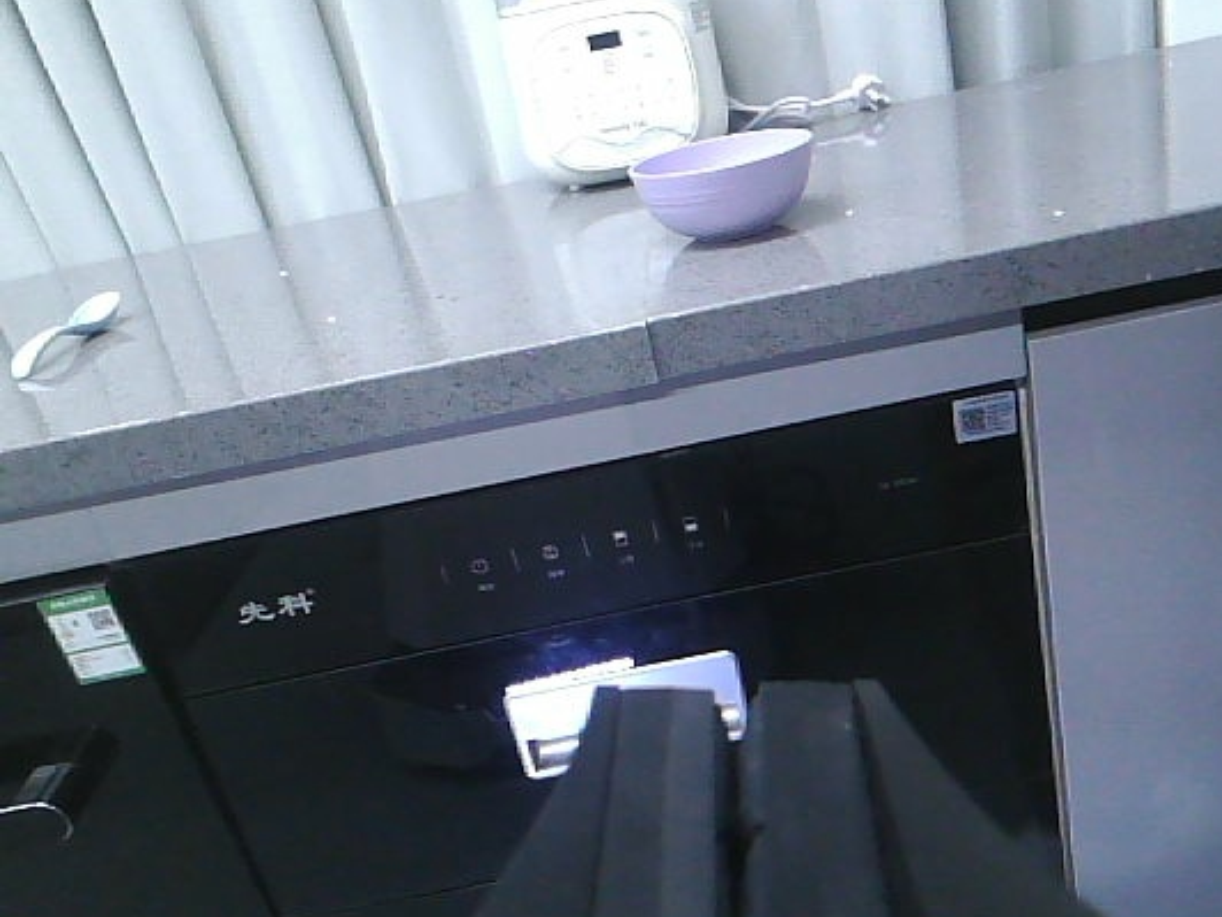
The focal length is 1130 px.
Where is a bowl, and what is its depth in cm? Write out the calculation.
Pixel: (722, 189)
Edges: (645, 203), (807, 171)
Span in the image = √((807 − 645)² + (203 − 171)²) = 165 px
Physical span ≈ 11.5 cm
Depth = focal length × physical span ÷ span in the image = 1130 × 11.5 ÷ 165 = 78.8 cm
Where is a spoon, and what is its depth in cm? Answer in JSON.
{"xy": [95, 316], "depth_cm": 92.2}
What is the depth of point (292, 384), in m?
0.693
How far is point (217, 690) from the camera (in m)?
0.775
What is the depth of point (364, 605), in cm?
75.6
